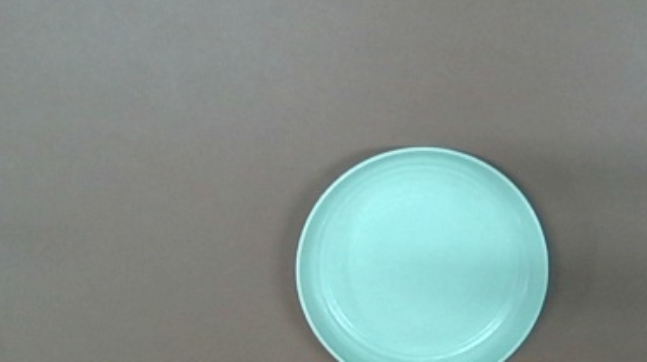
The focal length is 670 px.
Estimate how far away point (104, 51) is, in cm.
53.0
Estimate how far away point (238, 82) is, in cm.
53.5
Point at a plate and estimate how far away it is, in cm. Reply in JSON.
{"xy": [422, 252], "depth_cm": 55.4}
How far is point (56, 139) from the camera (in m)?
0.54
